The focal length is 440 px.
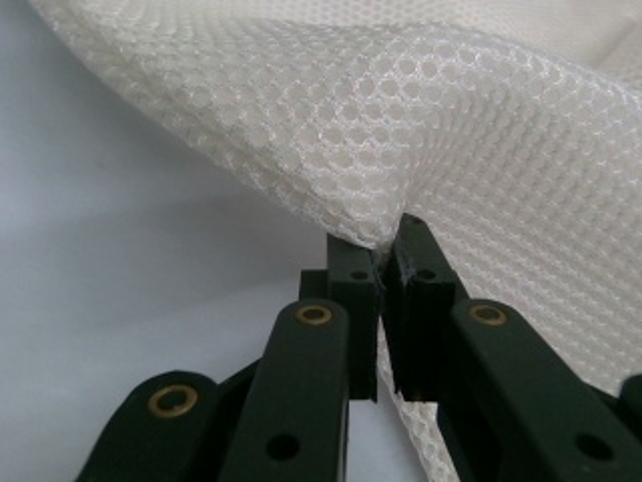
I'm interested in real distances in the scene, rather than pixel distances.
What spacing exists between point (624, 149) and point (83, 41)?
15.9 cm

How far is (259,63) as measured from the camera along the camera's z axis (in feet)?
0.339

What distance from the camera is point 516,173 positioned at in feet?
0.452

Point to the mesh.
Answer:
(464, 171)

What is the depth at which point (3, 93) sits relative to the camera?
14.3 cm

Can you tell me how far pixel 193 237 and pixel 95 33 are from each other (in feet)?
0.223

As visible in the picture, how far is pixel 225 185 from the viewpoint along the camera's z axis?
16.1 centimetres

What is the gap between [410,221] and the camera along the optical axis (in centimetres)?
11.9

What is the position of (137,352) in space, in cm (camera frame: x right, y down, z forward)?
(-5.6, 3.4, 13.3)

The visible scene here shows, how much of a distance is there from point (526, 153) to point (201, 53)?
98 mm

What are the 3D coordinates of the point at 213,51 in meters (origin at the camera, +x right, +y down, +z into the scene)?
(-0.026, -0.045, 0.104)

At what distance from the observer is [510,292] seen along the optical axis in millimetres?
154

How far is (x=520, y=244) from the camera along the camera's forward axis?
0.493ft

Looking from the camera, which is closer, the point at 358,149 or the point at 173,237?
the point at 358,149

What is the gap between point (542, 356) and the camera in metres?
0.065

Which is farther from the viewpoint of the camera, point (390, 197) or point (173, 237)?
point (173, 237)

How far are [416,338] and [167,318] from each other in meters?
0.087

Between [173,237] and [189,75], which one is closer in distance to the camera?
[189,75]
